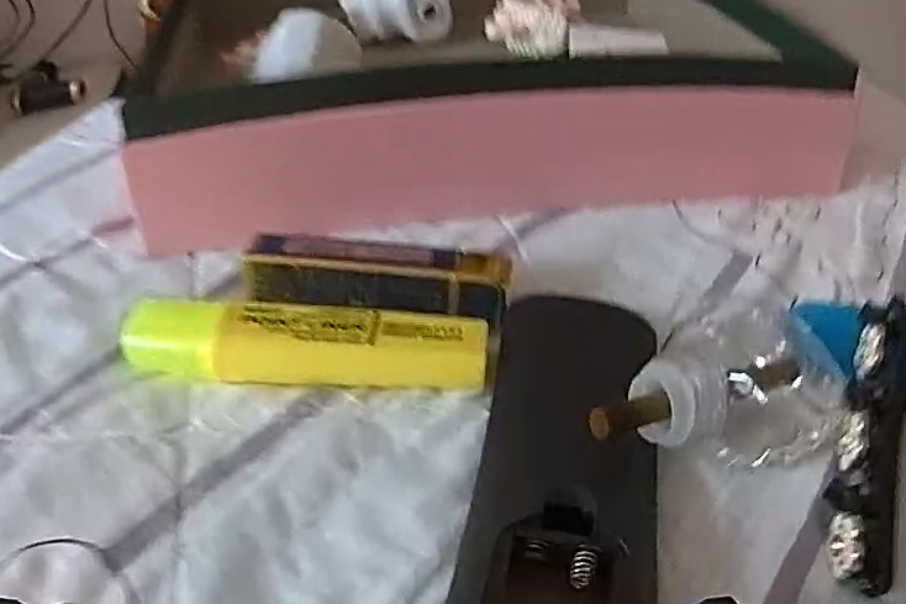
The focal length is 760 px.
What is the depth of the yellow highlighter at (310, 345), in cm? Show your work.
True size ~ 10.2 cm
Edges: (120, 339), (487, 351)
Size in the image = sqrt((487 - 120)**2 + (351 - 339)**2) = 367 px
Distance from the camera = focal length * true size / size in the image = 760 * 10.2 / 367 = 21.1 cm
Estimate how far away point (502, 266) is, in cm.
21.3
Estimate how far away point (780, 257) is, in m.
0.231
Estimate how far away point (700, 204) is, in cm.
25.9
